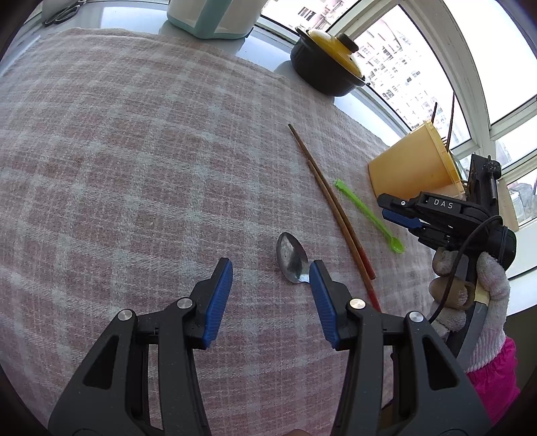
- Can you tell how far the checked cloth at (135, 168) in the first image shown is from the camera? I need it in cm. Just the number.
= 13.2
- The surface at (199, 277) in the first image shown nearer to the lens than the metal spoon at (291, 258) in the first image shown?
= Yes
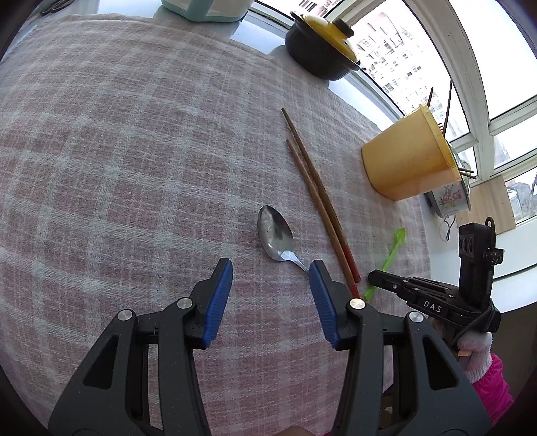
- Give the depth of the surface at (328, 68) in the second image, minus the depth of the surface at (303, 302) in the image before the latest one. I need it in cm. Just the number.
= 13.4
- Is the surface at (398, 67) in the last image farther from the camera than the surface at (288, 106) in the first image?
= Yes
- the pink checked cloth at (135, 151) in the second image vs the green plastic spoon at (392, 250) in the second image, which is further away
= green plastic spoon
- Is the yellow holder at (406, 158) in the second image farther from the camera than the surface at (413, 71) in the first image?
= No
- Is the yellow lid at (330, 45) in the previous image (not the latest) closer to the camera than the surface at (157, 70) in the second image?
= No
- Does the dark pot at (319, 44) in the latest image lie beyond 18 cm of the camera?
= Yes
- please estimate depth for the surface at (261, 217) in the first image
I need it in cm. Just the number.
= 17.8
